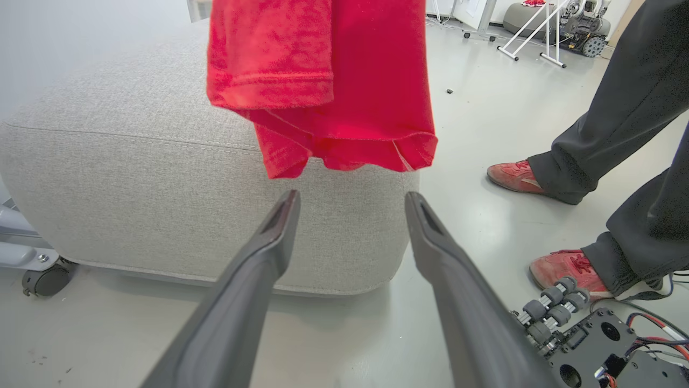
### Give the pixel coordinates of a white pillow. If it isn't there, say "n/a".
n/a

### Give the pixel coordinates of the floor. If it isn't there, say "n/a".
column 334, row 323

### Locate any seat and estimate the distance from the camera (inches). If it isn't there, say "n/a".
column 162, row 178, 10.8 inches

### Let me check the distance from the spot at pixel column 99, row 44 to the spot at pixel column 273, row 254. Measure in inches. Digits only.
37.4

